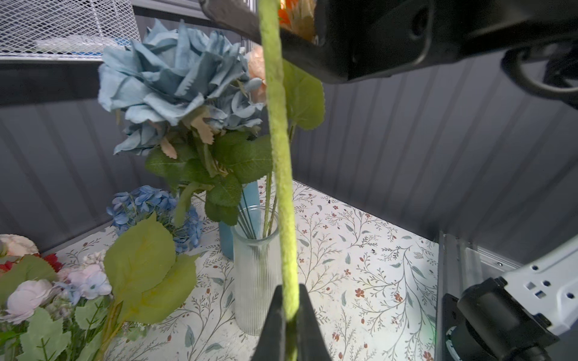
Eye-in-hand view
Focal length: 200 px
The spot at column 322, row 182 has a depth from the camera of 752 mm.
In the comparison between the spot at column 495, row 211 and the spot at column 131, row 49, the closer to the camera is the spot at column 131, row 49.
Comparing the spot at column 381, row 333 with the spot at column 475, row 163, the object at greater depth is the spot at column 475, row 163.
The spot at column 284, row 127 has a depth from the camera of 67 mm.
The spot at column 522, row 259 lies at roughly 501 mm from the camera.
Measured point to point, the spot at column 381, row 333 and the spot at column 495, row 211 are 414 mm apart.
